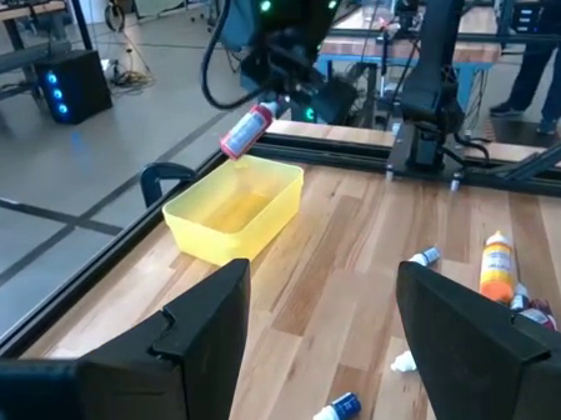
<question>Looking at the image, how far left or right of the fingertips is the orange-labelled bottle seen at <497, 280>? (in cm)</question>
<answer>21.9 cm right.</answer>
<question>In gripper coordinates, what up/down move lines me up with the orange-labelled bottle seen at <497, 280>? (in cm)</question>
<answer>17.3 cm down.</answer>
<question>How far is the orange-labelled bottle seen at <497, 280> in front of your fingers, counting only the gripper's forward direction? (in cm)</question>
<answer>30.4 cm.</answer>
